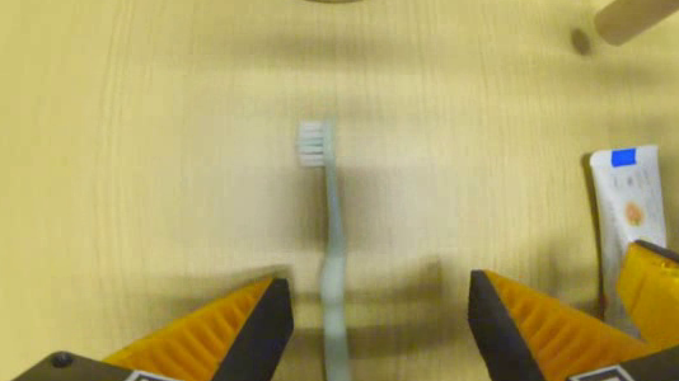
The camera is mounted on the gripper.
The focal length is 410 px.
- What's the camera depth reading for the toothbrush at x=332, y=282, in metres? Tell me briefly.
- The toothbrush at x=332, y=282 sits about 0.158 meters away.
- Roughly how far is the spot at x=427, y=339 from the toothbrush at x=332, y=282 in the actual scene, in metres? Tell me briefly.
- About 0.055 meters.
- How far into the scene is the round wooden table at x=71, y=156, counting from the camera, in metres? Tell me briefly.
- Looks like 0.155 meters.
